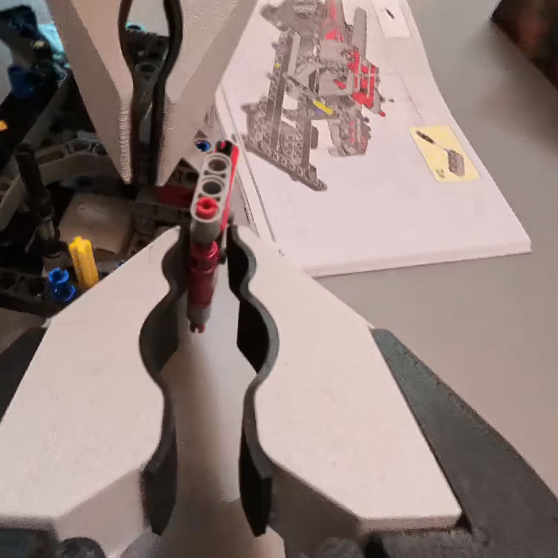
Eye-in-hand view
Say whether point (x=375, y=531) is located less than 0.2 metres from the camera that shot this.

yes

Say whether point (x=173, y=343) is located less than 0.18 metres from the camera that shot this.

yes

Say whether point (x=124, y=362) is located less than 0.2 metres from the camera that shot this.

yes

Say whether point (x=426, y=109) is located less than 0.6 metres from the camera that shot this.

yes

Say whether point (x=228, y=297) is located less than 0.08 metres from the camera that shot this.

no

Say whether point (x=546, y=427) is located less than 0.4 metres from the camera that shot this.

yes

